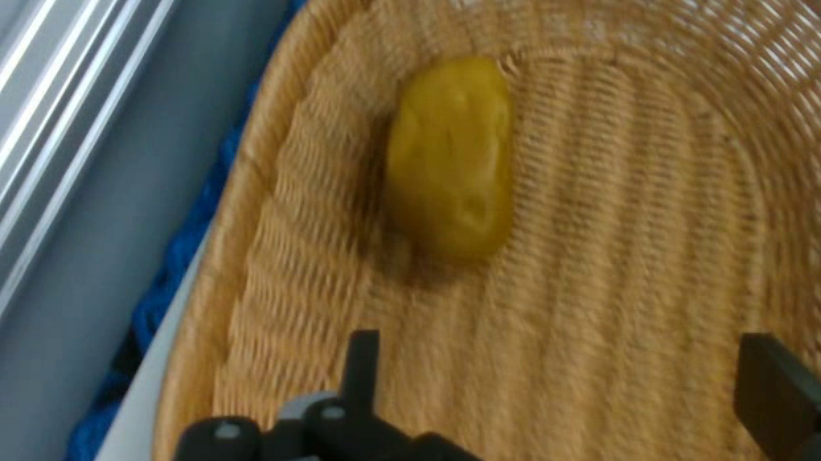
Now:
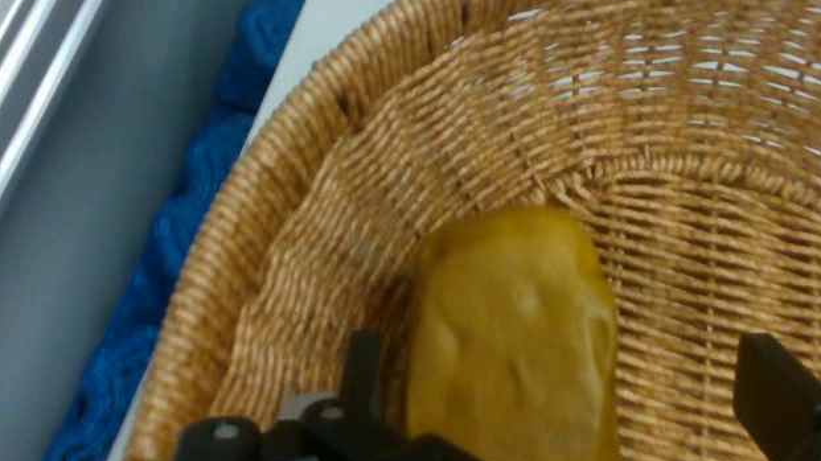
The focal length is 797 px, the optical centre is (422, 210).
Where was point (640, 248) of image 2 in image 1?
[546, 101]
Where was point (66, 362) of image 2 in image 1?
[144, 259]
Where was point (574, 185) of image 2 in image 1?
[507, 63]
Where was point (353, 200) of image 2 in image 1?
[364, 60]
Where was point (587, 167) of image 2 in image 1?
[516, 51]
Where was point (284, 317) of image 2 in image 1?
[319, 121]
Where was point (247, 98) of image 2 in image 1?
hidden
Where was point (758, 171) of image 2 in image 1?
[624, 55]
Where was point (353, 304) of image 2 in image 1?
[364, 128]
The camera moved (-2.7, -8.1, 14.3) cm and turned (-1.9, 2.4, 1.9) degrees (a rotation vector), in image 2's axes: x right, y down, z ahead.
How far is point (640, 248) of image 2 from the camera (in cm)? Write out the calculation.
Match in image 1: (546, 101)
Lens distortion: small
With the camera's turn undone = (546, 101) rotated by (1.9, -2.4, -1.9) degrees = (508, 71)
Parallax in y = 71 - 248 = -177 px
Pixels from centre = 71 - 210 = -139 px
Depth = (focal length * move down - pixels from centre * move ahead) / parallax = (797 * (-8.1) - (-139) * 14.3) / (-177) = (-6455.7 - (-1987.7)) / (-177) = -4468 / (-177) = 25.2 cm
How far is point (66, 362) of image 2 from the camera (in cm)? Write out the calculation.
Match in image 1: (144, 259)
Lens distortion: small
With the camera's turn undone = (144, 259) rotated by (1.9, -2.4, -1.9) degrees = (108, 243)
Parallax in y = 243 - 362 = -119 px
Pixels from centre = 243 - 210 = 33 px
Depth = (focal length * move down - pixels from centre * move ahead) / parallax = (797 * (-8.1) - 33 * 14.3) / (-119) = (-6455.7 - 471.9) / (-119) = -6927.6 / (-119) = 58.2 cm
